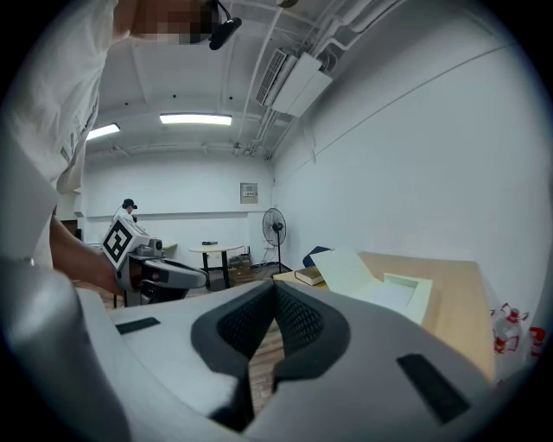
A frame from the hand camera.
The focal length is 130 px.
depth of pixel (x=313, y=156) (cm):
189
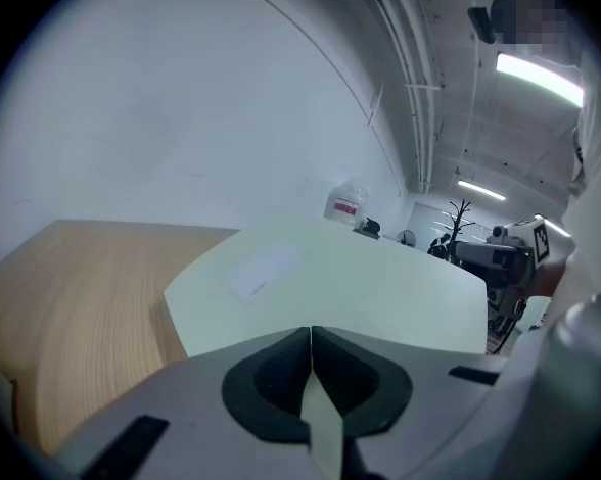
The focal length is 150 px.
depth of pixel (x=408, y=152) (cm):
280
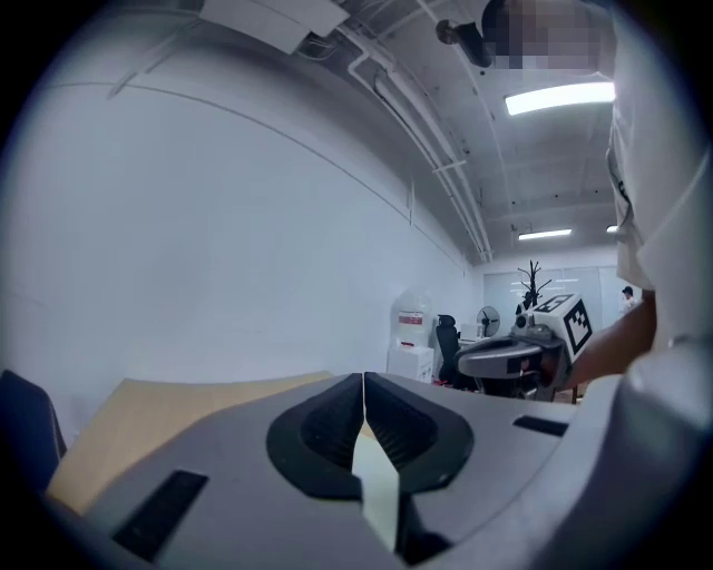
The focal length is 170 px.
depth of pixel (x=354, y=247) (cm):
116
